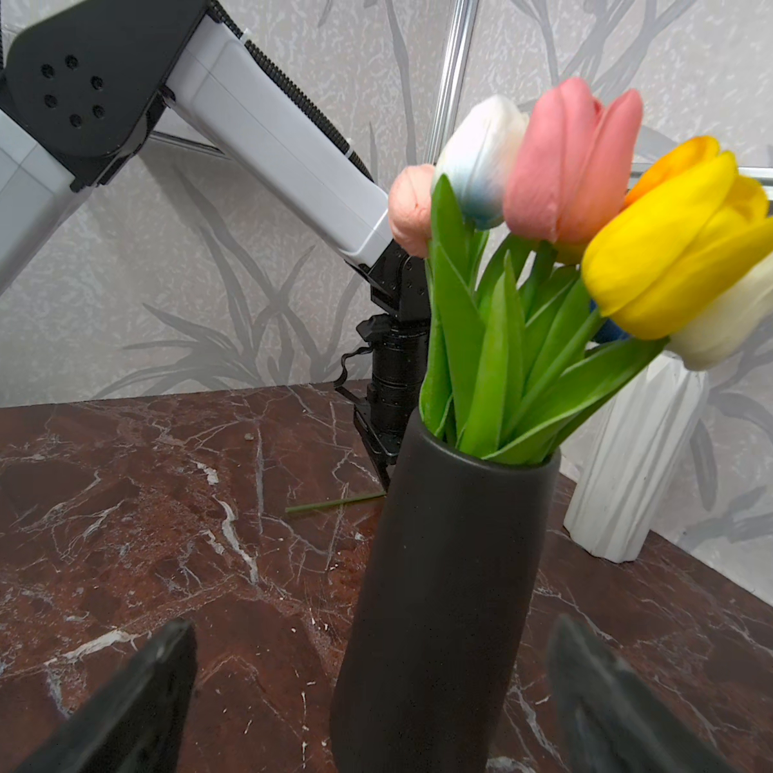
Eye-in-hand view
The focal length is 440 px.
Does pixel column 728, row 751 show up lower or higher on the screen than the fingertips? In the image, pixel column 728, row 751 appears lower than the fingertips.
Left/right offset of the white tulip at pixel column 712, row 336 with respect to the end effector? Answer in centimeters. Estimate: 11.0 centimeters to the right.
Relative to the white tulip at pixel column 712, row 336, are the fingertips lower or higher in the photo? The fingertips are lower in the photo.
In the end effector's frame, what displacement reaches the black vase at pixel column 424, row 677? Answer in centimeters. It's 2.8 centimeters to the right, 11.7 centimeters down and 6.3 centimeters forward.
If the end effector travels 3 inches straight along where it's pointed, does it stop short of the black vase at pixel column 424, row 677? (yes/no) no
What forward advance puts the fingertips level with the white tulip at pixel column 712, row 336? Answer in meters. Roughly 0.067 meters.
